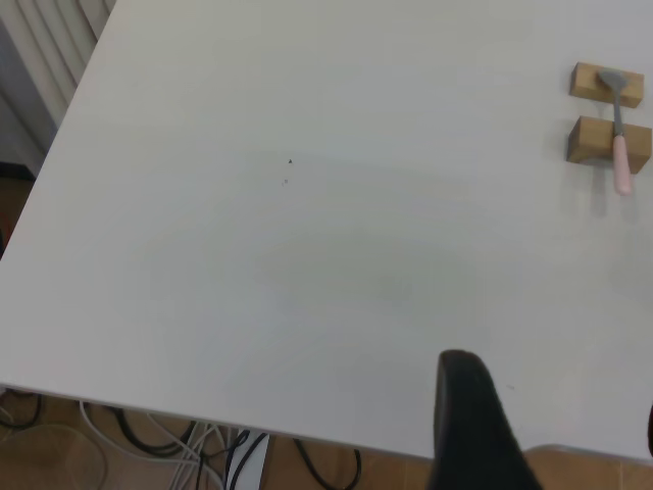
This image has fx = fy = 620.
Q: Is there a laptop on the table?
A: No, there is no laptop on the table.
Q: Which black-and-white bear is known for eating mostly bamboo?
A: The giant panda eats mostly bamboo.
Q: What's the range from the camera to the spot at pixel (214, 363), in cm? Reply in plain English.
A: 48.5 cm, roughly.
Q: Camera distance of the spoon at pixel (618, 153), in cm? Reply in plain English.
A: Estimated at 53.6 cm.
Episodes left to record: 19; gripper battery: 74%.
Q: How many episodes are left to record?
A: There are 19 episodes left to record.
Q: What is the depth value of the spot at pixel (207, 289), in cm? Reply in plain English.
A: 51.4 cm, roughly.
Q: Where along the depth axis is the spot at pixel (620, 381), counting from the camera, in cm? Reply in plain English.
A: It's about 47.9 cm away.
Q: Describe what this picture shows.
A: A white tabletop seen from above holds two wooden blocks with a pink-handled utensil resting across them, while dark gripper fingers show at the edge and cables lie on the floor below.
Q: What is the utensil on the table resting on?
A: It is resting on two wooden blocks.
